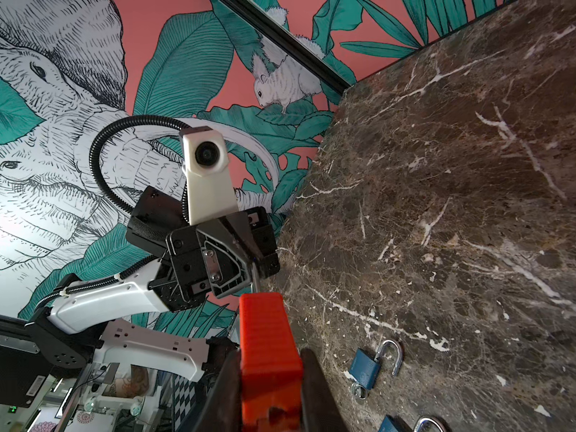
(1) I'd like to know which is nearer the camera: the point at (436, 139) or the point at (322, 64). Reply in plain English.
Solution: Pretty sure it's the point at (436, 139).
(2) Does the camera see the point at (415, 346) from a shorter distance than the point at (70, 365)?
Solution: Yes.
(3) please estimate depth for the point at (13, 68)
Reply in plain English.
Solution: Somewhere near 52.6 centimetres.
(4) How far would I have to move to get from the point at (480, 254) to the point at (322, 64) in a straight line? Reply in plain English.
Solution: approx 69.4 centimetres
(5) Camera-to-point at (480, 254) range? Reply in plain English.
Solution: 29.0 centimetres from the camera.
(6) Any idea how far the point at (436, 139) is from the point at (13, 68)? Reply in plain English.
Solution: Somewhere around 91.2 centimetres.
